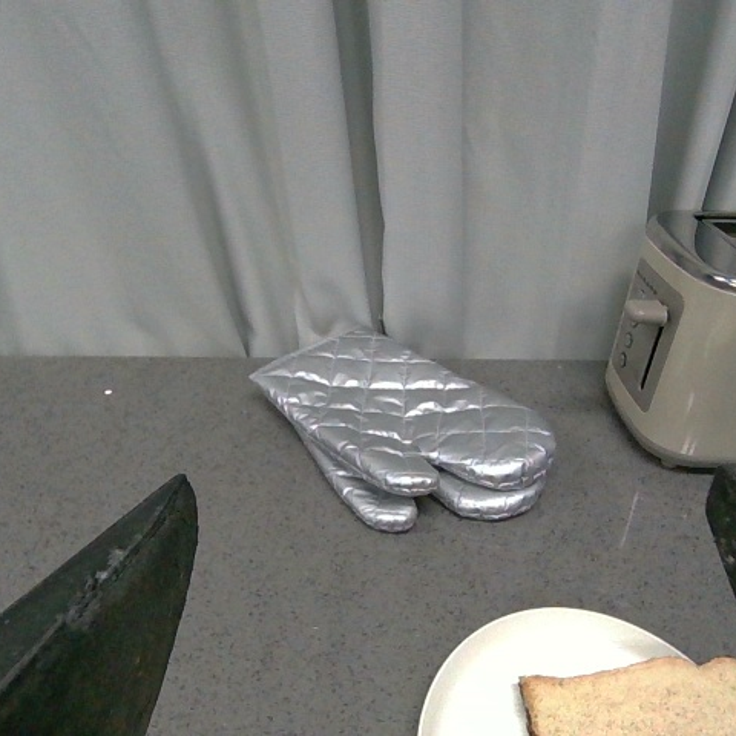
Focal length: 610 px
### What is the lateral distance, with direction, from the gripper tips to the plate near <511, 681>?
right: 65 mm

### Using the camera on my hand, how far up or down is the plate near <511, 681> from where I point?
down: 275 mm

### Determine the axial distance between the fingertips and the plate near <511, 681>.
~146 mm

